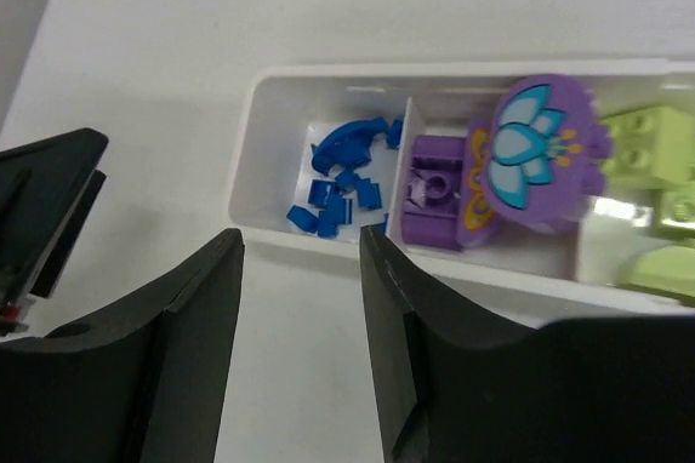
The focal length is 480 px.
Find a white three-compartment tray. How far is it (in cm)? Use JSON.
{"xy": [535, 278], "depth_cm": 18.8}
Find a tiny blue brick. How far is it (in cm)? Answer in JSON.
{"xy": [322, 189], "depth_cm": 29.3}
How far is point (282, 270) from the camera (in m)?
0.309
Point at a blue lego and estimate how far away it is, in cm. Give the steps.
Pixel: (297, 215)
Opposite edges: (290, 209), (316, 228)
Span in the image = √((316 - 290)² + (228 - 209)²) = 32 px
Actual span ≈ 2.0 cm
Depth = focal length · actual span / span in the image = 480 · 2.0 / 32 = 30.0 cm
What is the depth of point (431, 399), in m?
0.063
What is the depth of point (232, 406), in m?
0.302
